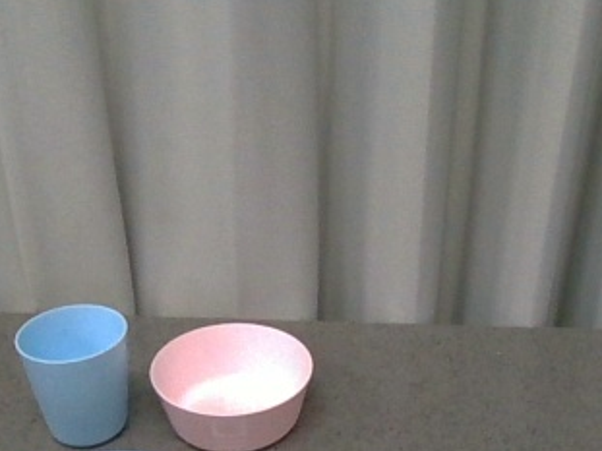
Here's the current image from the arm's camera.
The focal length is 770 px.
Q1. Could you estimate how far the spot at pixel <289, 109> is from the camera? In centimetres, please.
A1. ~64.4 cm.

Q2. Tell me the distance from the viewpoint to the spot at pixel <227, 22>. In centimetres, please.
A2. ~60.4 cm.

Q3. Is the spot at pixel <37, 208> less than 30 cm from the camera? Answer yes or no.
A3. No.

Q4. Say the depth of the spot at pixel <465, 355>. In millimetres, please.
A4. ~659 mm.

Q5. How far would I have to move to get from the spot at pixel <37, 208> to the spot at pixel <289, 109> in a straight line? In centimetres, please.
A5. ~23.4 cm.

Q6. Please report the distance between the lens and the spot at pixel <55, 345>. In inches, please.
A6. ~22.0 in.

